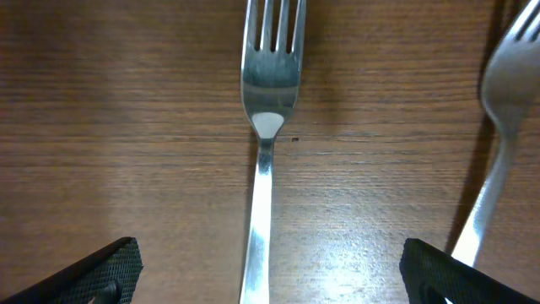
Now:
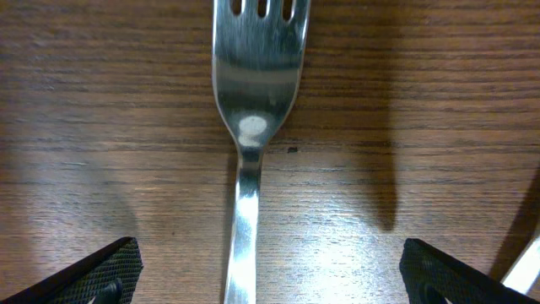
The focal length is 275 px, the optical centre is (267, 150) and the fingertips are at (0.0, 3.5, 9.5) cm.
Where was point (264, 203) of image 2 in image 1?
[275, 179]
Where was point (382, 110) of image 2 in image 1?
[356, 110]
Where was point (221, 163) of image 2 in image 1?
[245, 150]
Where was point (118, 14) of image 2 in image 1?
[181, 52]
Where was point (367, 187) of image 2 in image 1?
[349, 167]
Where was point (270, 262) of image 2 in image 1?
[280, 226]
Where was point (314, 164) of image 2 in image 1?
[310, 150]
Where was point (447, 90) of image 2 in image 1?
[400, 96]
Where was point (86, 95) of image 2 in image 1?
[156, 104]
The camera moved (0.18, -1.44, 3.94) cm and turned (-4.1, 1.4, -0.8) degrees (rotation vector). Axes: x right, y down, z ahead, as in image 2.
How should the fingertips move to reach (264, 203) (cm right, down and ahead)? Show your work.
Match in image 1: (275, 179)
Lens distortion: small
Corrected for the turn = (275, 179) rotated by (4.1, -1.4, 0.8) degrees = (268, 159)
Shift in y = 159 − 203 = -44 px
Pixels from centre = 159 − 150 = 9 px
Depth = (focal length × move down − pixels from centre × move ahead) ÷ shift = (275 × (-1.44) − 9 × 3.94) ÷ (-44) = (-396 − 35.46) ÷ (-44) = -431.46 ÷ (-44) = 9.8 cm
Right of the camera = (x − centre x) × depth ÷ focal length = (264 − 267) × 9.8 ÷ 275 = -0.1 cm
Down from the camera = (y − centre y) × depth ÷ focal length = (203 − 150) × 9.8 ÷ 275 = 1.9 cm
Offset = (right, down, depth) − fingertips = (-0.1, 1.9, 9.8) − (0.0, 3.5, 9.5) = (-0.1, -1.6, 0.3) cm
Between the fingers? maybe
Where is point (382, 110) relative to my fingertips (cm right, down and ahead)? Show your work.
Match in image 1: (356, 110)
Lens distortion: small
Corrected for the turn = (356, 110) rotated by (4.1, -1.4, 0.8) degrees = (350, 91)
Shift in x = 350 − 382 = -32 px
Pixels from centre = 350 − 267 = 83 px
Depth = (focal length × move right − pixels from centre × move ahead) ÷ shift = (275 × 0.18 − 83 × 3.94) ÷ (-32) = (49.5 − 327.02) ÷ (-32) = -277.52 ÷ (-32) = 8.7 cm
Right of the camera = (x − centre x) × depth ÷ focal length = (382 − 267) × 8.7 ÷ 275 = 3.6 cm
Down from the camera = (y − centre y) × depth ÷ focal length = (110 − 150) × 8.7 ÷ 275 = -1.3 cm
Offset = (right, down, depth) − fingertips = (3.6, -1.3, 8.7) − (0.0, 3.5, 9.5) = (3.6, -4.8, -0.8) cm
Between the fingers? no
